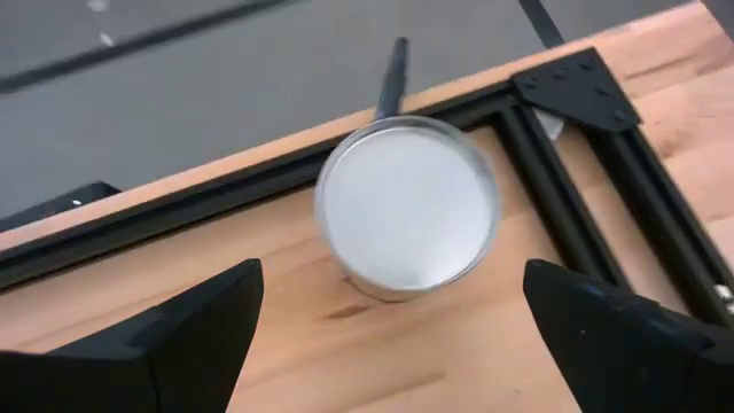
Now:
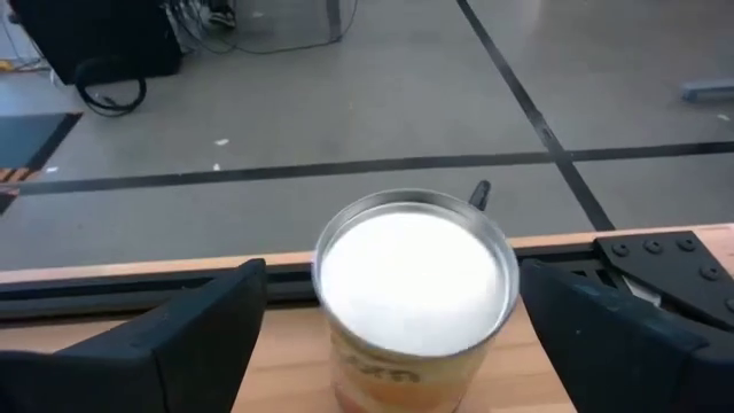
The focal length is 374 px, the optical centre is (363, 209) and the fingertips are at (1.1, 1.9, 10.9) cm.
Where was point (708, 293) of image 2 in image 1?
[601, 107]
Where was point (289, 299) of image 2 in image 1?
[254, 200]
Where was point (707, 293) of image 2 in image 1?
[600, 108]
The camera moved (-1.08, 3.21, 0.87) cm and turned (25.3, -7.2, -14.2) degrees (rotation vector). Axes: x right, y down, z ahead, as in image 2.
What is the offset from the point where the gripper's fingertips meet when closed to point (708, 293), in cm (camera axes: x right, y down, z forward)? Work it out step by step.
Match in image 1: (601, 107)
Lens distortion: small
Without the rotation = (601, 107) rotated by (-25.3, 7.2, 14.2) degrees = (676, 347)
Disparity in y = 347 − 293 = 54 px
Pixels from centre = 347 − 209 = 138 px
Depth = (focal length × move down − pixels from centre × move ahead) / disparity = (374 × 3.21 − 138 × 0.87) / 54 = (1200.54 − 120.06) / 54 = 1080.48 / 54 = 20.0 cm
Right of the camera ≈ 18.6 cm
Down from the camera ≈ 4.5 cm
From the fingertips = (right, down, depth) − fingertips = (18.6, 4.5, 20.0) − (1.1, 1.9, 10.9) = (17.5, 2.6, 9.1) cm
Is that point where the fingertips would close? no
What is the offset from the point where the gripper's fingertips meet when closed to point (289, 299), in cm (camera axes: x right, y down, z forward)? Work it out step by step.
Match in image 1: (254, 200)
Lens distortion: small
Without the rotation = (254, 200) rotated by (-25.3, 7.2, 14.2) degrees = (282, 348)
Disparity in y = 348 − 299 = 49 px
Pixels from centre = 348 − 209 = 139 px
Depth = (focal length × move down − pixels from centre × move ahead) / disparity = (374 × 3.21 − 139 × 0.87) / 49 = (1200.54 − 120.93) / 49 = 1079.61 / 49 = 22.0 cm
Right of the camera = (x − centre x) × depth / focal length = (289 − 363) × 22.0 / 374 = -4.4 cm
Down from the camera = (y − centre y) × depth / focal length = (299 − 209) × 22.0 / 374 = 5.3 cm
From the fingertips = (right, down, depth) − fingertips = (-4.4, 5.3, 22.0) − (1.1, 1.9, 10.9) = (-5.5, 3.4, 11.1) cm
Is that point where the fingertips would close? no
